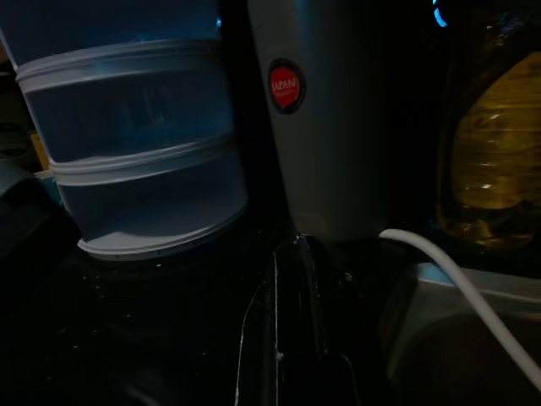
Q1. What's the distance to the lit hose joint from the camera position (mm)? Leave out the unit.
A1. no lit hose joint in this image

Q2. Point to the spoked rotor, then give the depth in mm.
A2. not found

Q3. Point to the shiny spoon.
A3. shiny spoon not visible

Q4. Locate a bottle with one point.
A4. (494,152)

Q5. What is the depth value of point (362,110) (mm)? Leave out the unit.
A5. 299

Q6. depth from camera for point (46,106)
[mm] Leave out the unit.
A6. 356

